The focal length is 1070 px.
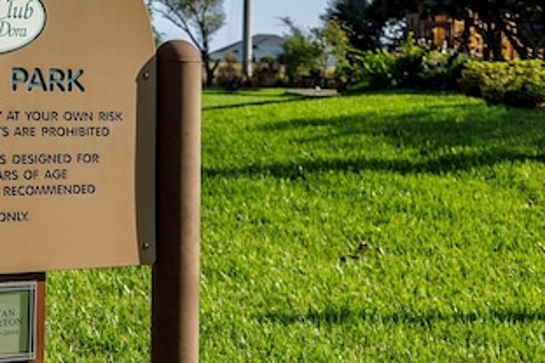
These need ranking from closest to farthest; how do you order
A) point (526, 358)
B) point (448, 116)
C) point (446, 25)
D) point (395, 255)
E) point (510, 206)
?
point (526, 358) → point (395, 255) → point (510, 206) → point (448, 116) → point (446, 25)

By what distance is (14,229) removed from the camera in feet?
10.5

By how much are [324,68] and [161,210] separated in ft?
117

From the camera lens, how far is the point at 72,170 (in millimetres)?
3276

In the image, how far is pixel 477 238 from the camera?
7671mm

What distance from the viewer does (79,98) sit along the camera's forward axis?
327 cm

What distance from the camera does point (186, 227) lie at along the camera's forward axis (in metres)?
3.42

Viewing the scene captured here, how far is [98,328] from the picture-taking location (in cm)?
537

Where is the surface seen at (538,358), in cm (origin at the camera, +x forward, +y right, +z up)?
(505, 123, -82)

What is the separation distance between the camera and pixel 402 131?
11.8 m

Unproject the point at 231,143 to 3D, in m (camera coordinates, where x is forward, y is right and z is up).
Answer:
(11.91, -0.46, 0.41)

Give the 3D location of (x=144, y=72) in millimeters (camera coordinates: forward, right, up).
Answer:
(3403, -407, 346)

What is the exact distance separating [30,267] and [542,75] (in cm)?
1244

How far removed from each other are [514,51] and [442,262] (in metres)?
24.2

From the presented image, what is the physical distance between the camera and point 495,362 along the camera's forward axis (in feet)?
16.4

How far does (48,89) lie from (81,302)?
2.92 metres

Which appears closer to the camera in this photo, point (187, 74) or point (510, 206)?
point (187, 74)

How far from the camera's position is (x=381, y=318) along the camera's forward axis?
570 centimetres

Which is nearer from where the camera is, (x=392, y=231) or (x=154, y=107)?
(x=154, y=107)

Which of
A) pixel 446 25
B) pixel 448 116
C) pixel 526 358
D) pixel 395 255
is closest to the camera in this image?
pixel 526 358

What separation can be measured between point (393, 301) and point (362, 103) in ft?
31.6

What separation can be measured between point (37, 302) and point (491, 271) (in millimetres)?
4118

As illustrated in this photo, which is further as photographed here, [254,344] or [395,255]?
[395,255]
